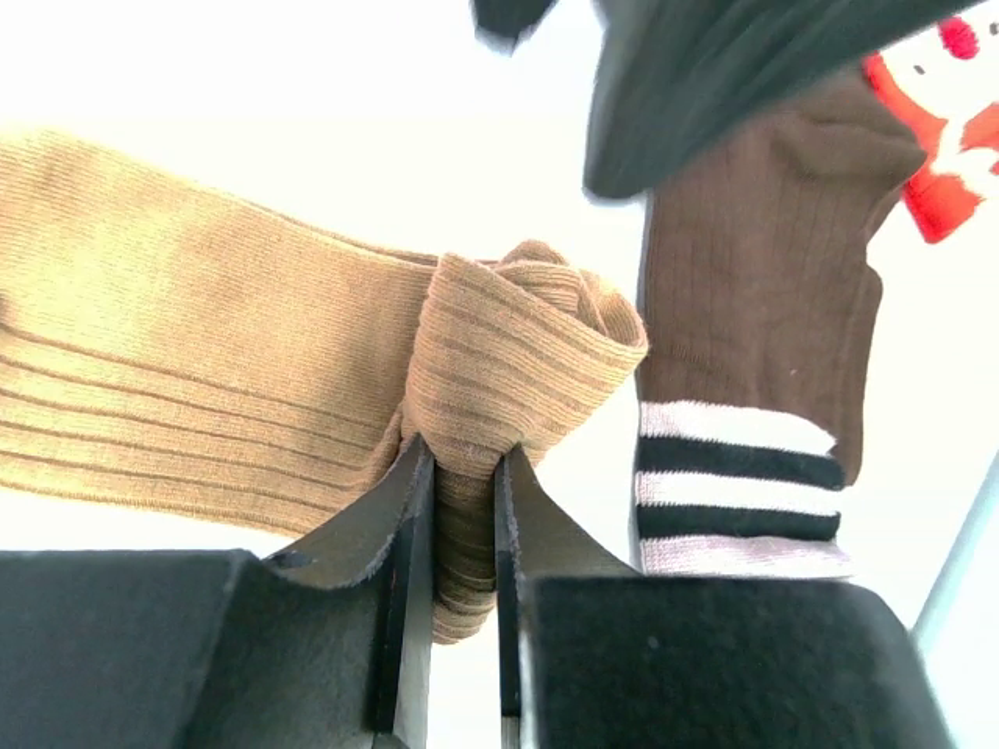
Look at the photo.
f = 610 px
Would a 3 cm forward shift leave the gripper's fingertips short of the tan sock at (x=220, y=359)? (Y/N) N
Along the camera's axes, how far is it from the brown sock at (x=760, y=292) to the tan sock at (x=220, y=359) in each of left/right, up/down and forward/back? left by 14.6 cm, down by 2.2 cm and back by 4.2 cm
